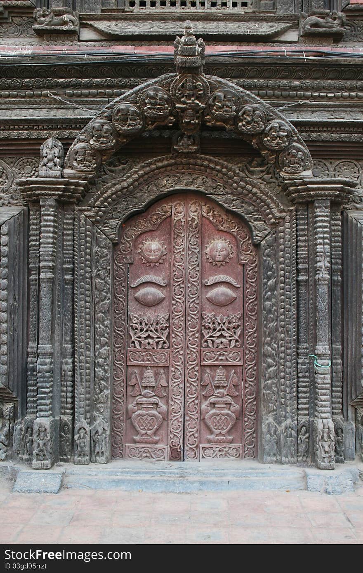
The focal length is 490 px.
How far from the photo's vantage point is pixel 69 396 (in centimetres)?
428

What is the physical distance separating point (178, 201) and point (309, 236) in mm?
1242

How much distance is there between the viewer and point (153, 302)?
4500mm

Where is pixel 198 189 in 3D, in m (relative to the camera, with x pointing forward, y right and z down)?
(4.47, 0.15, -0.89)

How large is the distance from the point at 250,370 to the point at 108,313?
55.4 inches

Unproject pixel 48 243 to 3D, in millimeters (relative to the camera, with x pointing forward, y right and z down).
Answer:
(4172, -1140, -374)

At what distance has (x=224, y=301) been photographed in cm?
450

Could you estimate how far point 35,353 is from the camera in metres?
4.30

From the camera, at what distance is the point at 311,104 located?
4430 millimetres

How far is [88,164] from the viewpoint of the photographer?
4211 mm

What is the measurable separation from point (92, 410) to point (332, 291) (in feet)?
7.89

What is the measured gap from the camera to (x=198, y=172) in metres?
4.48

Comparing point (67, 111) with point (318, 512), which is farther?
point (67, 111)

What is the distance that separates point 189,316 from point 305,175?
1.61m

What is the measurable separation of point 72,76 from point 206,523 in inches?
155

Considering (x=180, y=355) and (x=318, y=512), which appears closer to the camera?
(x=318, y=512)

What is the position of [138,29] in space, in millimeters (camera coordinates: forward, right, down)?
(4609, -405, -2442)

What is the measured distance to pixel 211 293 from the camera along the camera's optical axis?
4512 mm

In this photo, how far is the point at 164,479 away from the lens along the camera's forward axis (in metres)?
4.14

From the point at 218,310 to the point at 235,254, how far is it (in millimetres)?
547
